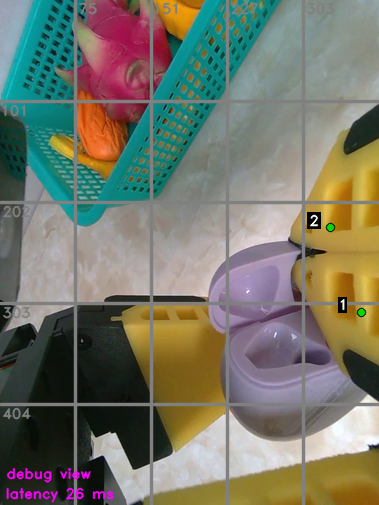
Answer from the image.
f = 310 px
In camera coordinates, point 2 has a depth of seven centimetres.
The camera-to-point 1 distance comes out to six centimetres.
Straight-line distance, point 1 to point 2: two centimetres.
